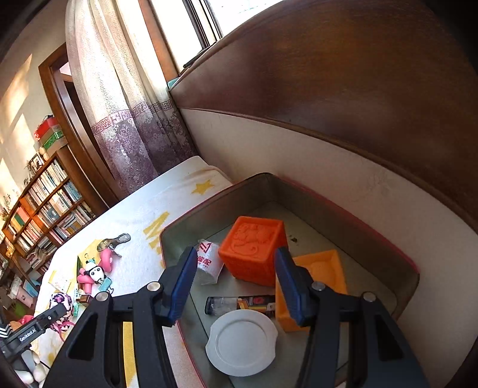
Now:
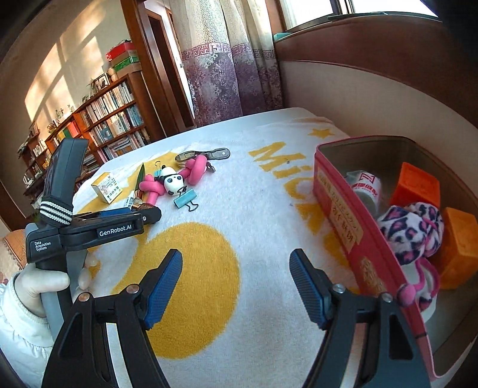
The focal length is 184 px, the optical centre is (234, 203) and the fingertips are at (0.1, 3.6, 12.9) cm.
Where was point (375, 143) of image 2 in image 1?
[229, 195]
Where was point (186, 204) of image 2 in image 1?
[107, 289]
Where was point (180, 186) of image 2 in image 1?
[100, 276]
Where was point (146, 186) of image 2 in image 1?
[81, 279]
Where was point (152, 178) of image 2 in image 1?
[82, 272]
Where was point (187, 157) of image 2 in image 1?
[103, 246]
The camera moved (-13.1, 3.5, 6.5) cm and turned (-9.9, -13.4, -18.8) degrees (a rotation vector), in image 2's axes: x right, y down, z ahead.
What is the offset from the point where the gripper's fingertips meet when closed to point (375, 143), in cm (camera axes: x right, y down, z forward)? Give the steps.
In image 1: (229, 195)
Lens distortion: too large to triangulate
Estimated depth ≈ 18.1 cm
Right of the camera ≈ 18.6 cm
Down from the camera ≈ -8.0 cm
From the fingertips = (right, down, depth) - fingertips = (18.6, -8.0, 18.1) - (0.1, 3.6, 12.9) = (18.5, -11.6, 5.2) cm
Is that point where the fingertips would close? no
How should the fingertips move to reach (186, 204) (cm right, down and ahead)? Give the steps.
In image 1: (107, 289)
Lens distortion: too large to triangulate
Estimated depth ≈ 25.5 cm
Right of the camera ≈ -6.9 cm
Down from the camera ≈ 0.1 cm
From the fingertips = (right, down, depth) - fingertips = (-6.9, 0.1, 25.5) - (0.1, 3.6, 12.9) = (-7.0, -3.5, 12.6) cm
Is that point where the fingertips would close? no
